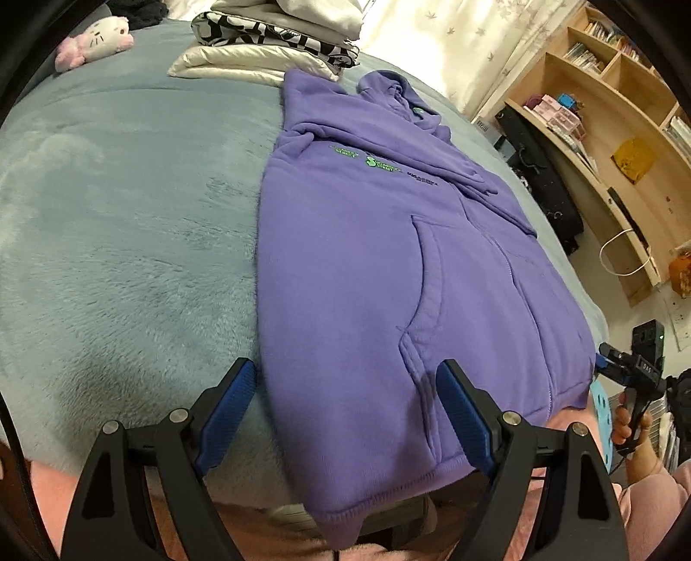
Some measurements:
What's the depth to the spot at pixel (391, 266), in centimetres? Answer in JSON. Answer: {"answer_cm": 17}
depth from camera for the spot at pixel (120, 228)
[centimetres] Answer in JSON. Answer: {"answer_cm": 11}
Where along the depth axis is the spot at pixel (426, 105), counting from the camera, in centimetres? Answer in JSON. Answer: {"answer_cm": 55}
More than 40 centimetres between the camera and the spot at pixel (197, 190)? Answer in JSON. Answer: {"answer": false}
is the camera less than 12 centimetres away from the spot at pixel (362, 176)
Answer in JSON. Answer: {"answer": false}
